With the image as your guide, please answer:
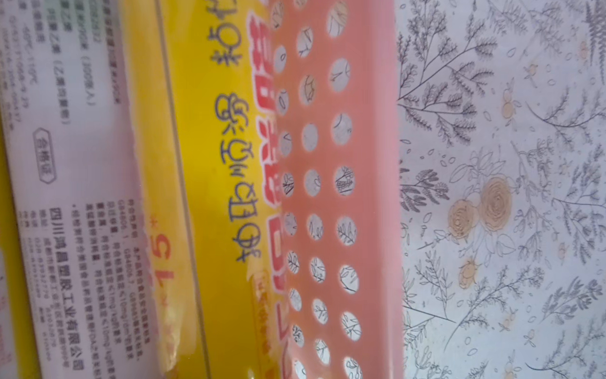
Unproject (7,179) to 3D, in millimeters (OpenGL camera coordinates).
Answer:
(-85, 3, -79)

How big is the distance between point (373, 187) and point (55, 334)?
0.326 ft

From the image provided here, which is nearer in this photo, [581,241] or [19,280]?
[19,280]

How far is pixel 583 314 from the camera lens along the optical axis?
34.4 cm

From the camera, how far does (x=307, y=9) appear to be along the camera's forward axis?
0.365 ft

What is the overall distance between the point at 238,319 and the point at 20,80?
8.3 cm

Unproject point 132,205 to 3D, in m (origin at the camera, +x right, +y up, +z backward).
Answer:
(-0.049, -0.004, -0.085)

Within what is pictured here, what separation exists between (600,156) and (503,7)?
0.17m

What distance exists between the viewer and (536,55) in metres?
0.28

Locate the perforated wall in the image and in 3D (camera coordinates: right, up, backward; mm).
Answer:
(323,170), at (6, 6, -112)

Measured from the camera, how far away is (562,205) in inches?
12.37

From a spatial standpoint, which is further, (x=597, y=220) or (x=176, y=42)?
(x=597, y=220)

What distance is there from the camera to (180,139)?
0.255 ft

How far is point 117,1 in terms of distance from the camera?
8.2 cm

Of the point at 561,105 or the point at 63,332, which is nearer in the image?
the point at 63,332

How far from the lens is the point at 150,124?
7.8 cm

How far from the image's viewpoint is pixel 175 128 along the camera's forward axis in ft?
0.25

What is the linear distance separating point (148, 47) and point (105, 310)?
0.07 m

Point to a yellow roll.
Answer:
(219, 219)
